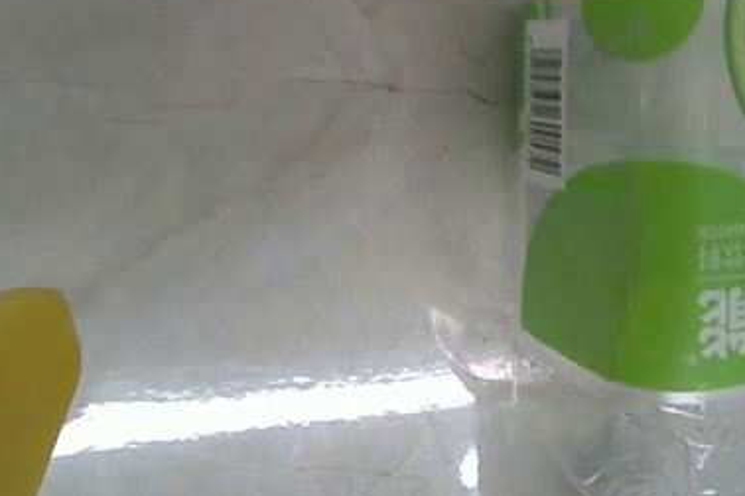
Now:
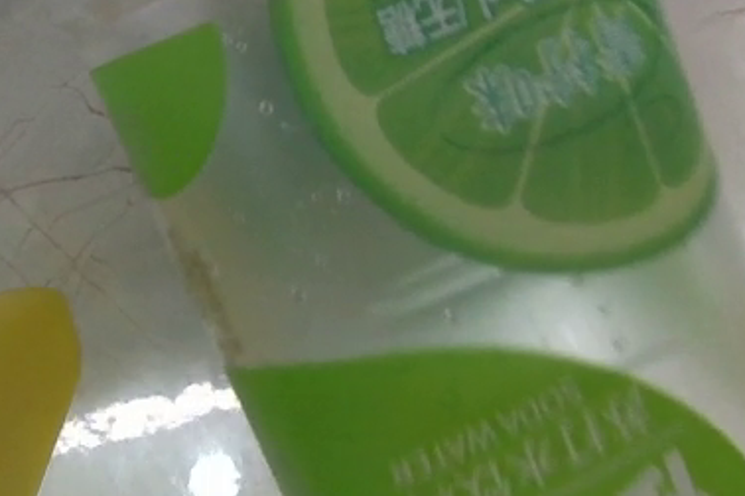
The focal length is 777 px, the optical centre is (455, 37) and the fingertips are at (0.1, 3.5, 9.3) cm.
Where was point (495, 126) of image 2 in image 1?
out of view
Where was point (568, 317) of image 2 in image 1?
out of view
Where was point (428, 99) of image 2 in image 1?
out of view
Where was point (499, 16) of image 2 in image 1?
out of view
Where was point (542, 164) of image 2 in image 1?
out of view
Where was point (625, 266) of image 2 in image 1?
out of view
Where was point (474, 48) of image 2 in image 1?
out of view
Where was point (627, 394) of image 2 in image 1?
out of view
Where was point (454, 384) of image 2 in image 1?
[736, 197]
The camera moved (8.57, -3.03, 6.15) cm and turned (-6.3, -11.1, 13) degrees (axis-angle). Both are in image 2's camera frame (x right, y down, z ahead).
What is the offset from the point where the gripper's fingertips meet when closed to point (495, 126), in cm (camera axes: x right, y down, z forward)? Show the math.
In image 1: out of view, so can't triangulate
Depth: about 7.5 cm
Right of the camera = (x - centre x) * depth / focal length = (495 - 455) * 7.5 / 777 = 0.4 cm
Down from the camera = (y - centre y) * depth / focal length = (126 - 37) * 7.5 / 777 = 0.9 cm
Offset = (right, down, depth) - fingertips = (0.4, 0.9, 7.5) - (0.1, 3.5, 9.3) = (0.3, -2.6, -1.8) cm
Would the fingertips close on that exact spot? no
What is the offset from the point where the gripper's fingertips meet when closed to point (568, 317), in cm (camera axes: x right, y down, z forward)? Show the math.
In image 1: out of view, so can't triangulate
Depth: about 7.6 cm
Right of the camera = (x - centre x) * depth / focal length = (568 - 455) * 7.6 / 777 = 1.1 cm
Down from the camera = (y - centre y) * depth / focal length = (317 - 37) * 7.6 / 777 = 2.7 cm
Offset = (right, down, depth) - fingertips = (1.1, 2.7, 7.6) - (0.1, 3.5, 9.3) = (1.0, -0.8, -1.7) cm
Would the fingertips close on that exact spot? maybe
